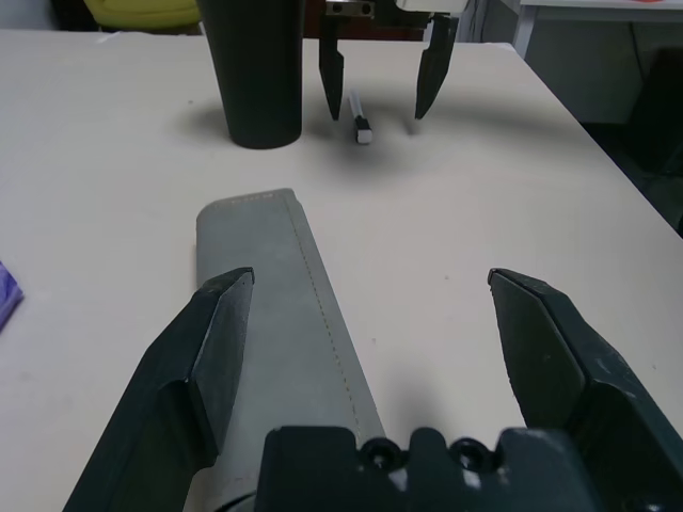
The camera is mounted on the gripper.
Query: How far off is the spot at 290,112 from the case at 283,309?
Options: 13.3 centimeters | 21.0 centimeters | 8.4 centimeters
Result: 21.0 centimeters
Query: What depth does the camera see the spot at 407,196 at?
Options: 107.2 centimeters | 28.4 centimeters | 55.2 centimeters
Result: 28.4 centimeters
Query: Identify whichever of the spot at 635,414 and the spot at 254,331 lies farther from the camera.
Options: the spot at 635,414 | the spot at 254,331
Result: the spot at 254,331
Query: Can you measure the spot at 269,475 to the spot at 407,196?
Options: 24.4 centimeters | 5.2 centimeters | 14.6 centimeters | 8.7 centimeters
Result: 24.4 centimeters
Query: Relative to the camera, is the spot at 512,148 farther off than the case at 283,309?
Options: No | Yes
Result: Yes
